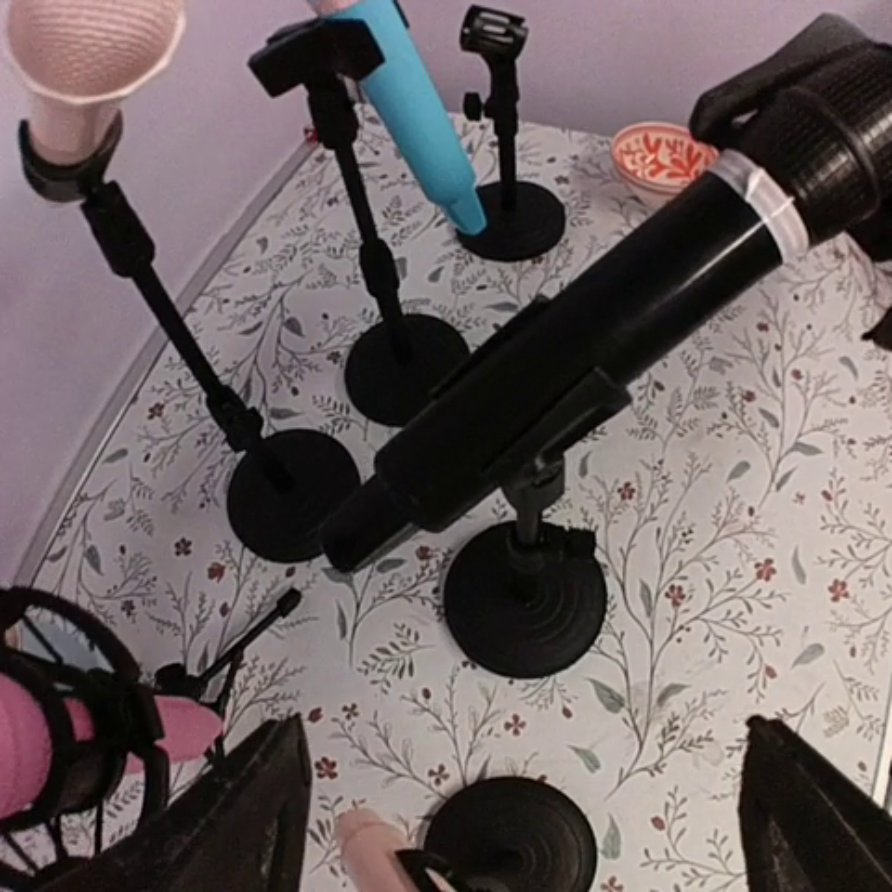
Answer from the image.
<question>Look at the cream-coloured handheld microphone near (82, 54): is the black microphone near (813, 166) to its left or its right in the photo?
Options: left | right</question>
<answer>right</answer>
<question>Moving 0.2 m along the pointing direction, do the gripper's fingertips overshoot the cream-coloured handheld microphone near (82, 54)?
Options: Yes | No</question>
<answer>Yes</answer>
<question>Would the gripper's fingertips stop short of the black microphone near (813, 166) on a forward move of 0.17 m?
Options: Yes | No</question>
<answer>No</answer>
